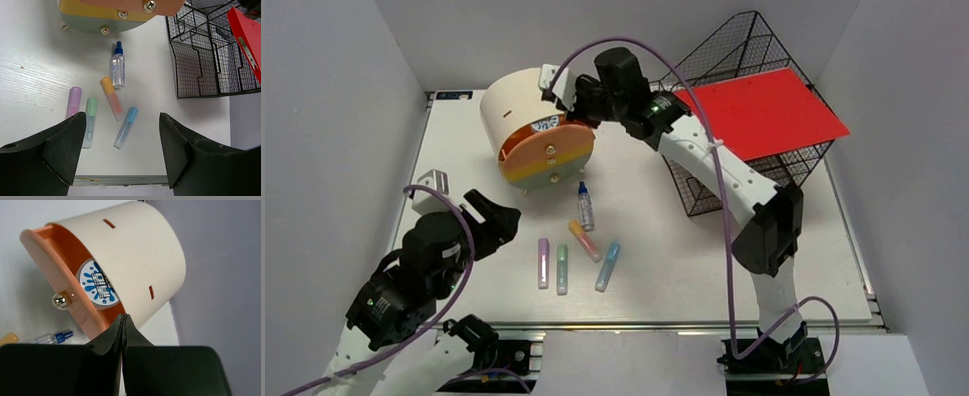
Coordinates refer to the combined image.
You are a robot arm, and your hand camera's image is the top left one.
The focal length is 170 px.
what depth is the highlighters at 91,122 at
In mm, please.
400mm
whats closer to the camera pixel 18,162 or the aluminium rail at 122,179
pixel 18,162
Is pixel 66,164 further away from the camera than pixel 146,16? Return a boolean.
false
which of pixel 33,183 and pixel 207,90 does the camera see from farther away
pixel 207,90
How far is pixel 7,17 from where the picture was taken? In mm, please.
339mm
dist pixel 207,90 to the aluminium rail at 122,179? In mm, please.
499mm
